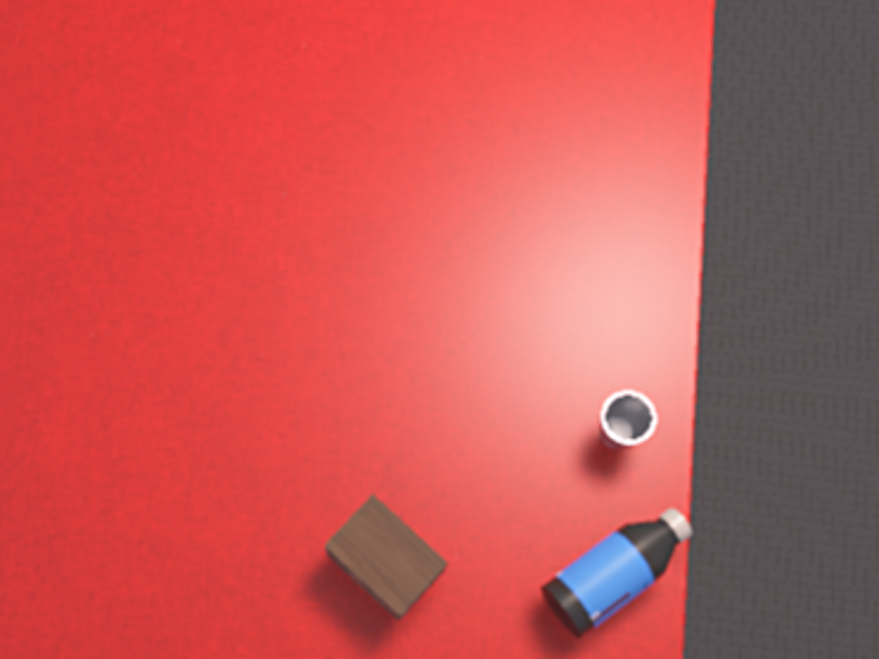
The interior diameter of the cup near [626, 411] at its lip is 0.043 m.
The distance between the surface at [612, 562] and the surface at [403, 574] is 0.177 m.
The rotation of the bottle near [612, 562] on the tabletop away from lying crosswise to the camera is 37°.
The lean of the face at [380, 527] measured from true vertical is 90°.
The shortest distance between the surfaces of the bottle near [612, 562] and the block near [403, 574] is 0.083 m.
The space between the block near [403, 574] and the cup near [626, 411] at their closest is 0.180 m.
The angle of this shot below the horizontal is 72°.
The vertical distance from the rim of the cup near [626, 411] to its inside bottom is 0.054 m.
